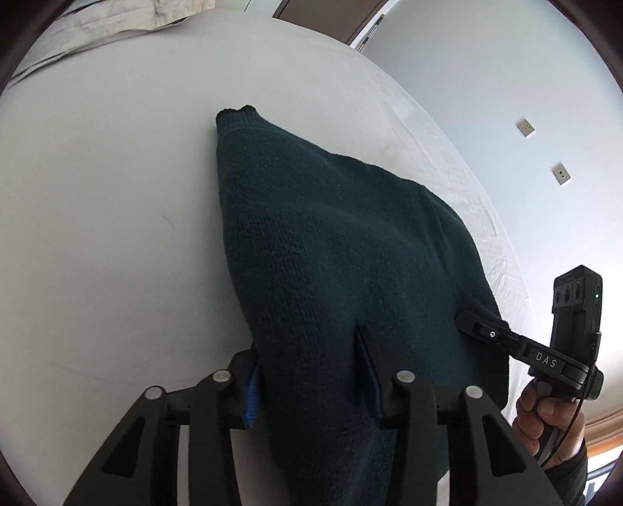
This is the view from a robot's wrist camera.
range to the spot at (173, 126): 15.1 centimeters
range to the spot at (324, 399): 8.6 centimeters
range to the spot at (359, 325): 11.0 centimeters
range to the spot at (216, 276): 12.8 centimeters
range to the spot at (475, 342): 17.0 centimeters
